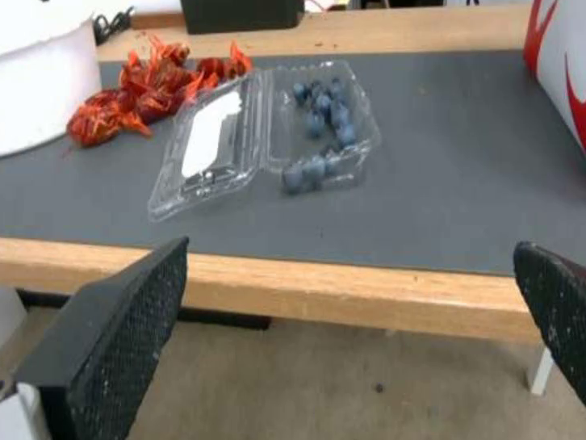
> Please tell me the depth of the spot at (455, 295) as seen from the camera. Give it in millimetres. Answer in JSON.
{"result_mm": 246}
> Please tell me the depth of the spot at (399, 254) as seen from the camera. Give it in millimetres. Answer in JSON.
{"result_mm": 278}
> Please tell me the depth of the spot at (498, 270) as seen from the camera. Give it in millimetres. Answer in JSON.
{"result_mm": 254}
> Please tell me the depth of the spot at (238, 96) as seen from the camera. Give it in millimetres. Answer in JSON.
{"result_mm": 434}
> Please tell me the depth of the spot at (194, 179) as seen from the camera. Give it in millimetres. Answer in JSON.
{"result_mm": 348}
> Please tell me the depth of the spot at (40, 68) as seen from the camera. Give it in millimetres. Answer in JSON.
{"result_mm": 446}
